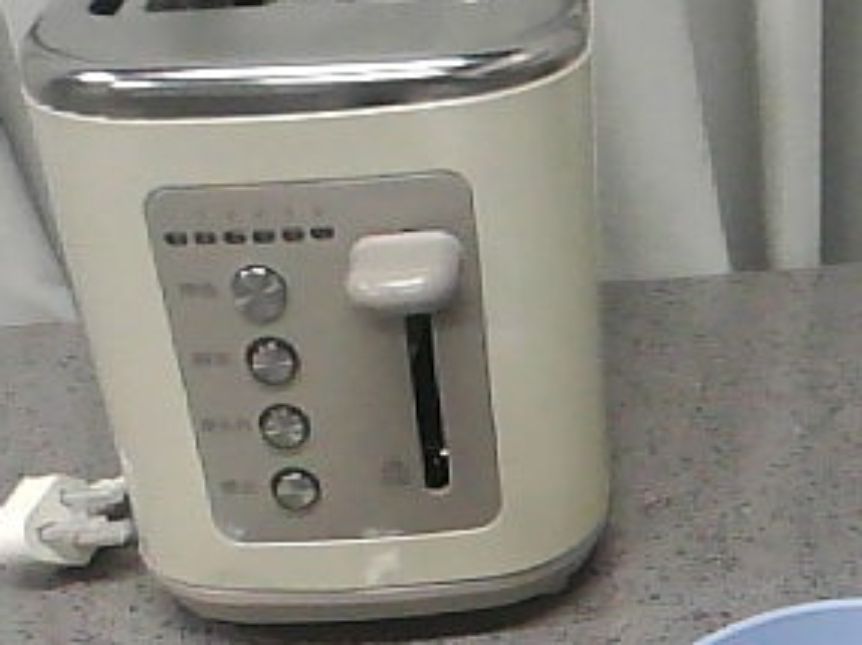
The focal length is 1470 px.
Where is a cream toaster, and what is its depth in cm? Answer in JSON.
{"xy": [308, 94], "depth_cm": 36.0}
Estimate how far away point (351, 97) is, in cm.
36.1
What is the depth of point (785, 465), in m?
0.535
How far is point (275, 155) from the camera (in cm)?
36.6
